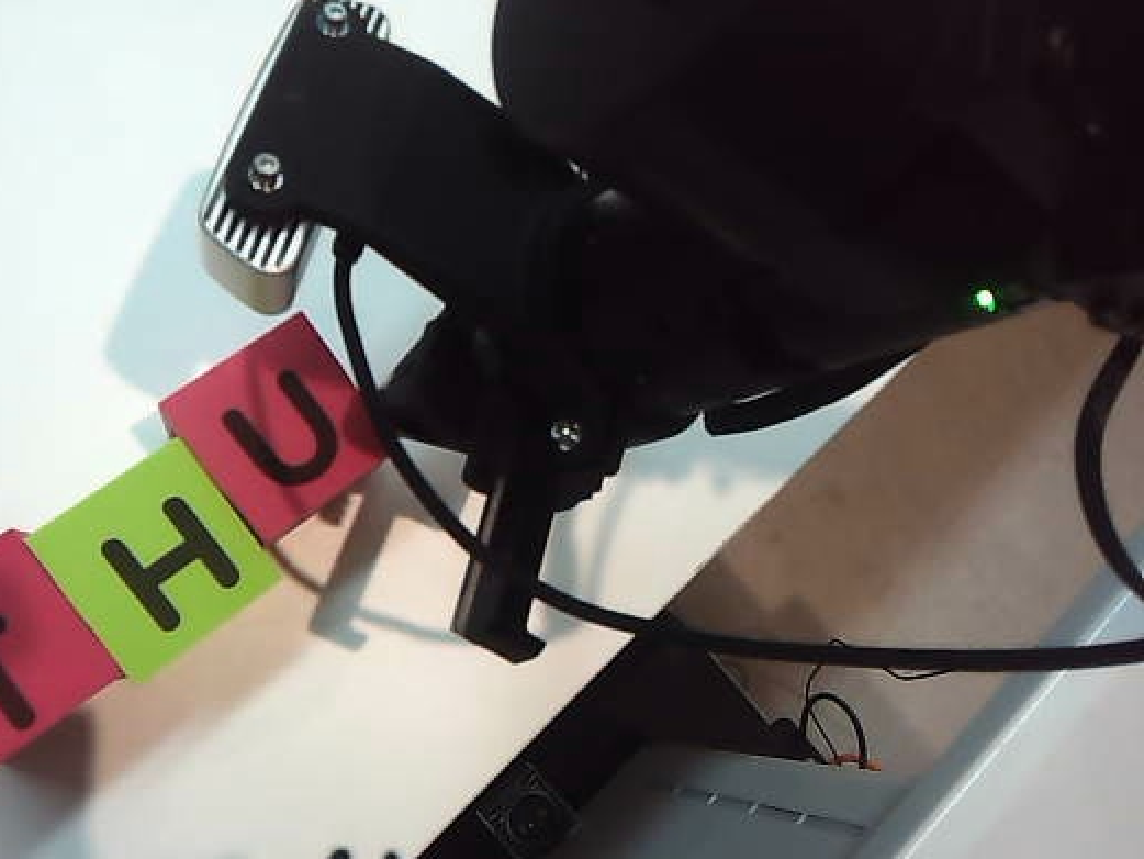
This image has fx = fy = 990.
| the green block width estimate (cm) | 5.0 |
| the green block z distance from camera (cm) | 28.5 |
